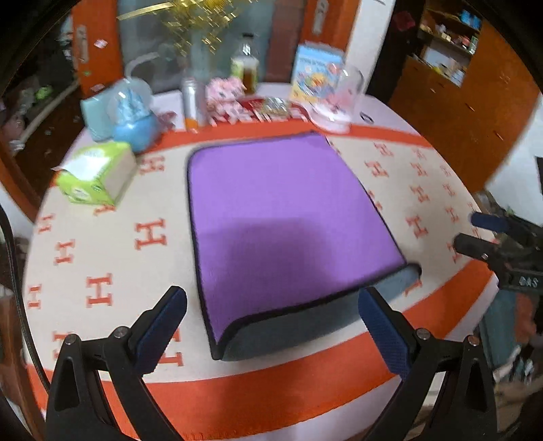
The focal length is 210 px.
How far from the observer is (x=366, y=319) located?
9.8 cm

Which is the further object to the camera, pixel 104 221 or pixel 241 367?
pixel 104 221

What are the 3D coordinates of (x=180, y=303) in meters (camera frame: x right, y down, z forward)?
(-0.049, 0.040, 0.102)

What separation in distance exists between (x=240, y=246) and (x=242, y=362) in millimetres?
137

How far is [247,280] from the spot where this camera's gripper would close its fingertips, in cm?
10.8

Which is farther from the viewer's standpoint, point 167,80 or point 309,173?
point 167,80

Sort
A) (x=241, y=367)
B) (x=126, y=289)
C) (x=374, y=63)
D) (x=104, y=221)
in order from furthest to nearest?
1. (x=374, y=63)
2. (x=104, y=221)
3. (x=126, y=289)
4. (x=241, y=367)

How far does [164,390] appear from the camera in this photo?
15.3cm

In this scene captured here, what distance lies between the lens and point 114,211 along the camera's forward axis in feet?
0.858

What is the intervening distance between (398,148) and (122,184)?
2.142ft

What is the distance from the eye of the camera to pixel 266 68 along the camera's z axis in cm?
60.1

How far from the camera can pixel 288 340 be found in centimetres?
18.9

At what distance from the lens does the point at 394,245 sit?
0.943 feet

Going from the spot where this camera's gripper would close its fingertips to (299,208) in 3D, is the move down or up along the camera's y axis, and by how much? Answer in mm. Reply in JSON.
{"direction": "up", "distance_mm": 65}

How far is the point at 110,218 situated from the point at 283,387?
13.01 inches

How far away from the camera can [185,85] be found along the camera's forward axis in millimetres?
302

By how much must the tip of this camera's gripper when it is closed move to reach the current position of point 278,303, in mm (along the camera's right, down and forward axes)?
(10, 48, 92)

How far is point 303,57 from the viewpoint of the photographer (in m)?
0.424

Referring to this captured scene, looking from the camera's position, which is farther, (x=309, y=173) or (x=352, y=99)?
(x=352, y=99)

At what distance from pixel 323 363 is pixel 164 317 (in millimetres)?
189

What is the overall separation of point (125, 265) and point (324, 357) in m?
0.268

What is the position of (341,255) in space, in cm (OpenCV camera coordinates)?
(9.5, 3.4, 26.7)

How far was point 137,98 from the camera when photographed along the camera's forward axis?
0.272m

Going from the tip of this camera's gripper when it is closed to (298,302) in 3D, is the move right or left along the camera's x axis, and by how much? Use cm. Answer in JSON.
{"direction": "right", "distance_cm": 3.2}

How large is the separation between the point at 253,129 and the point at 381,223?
31.4cm

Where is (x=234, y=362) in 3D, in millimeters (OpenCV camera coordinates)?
(-37, 139, 185)

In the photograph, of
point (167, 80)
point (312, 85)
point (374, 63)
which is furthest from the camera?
point (374, 63)
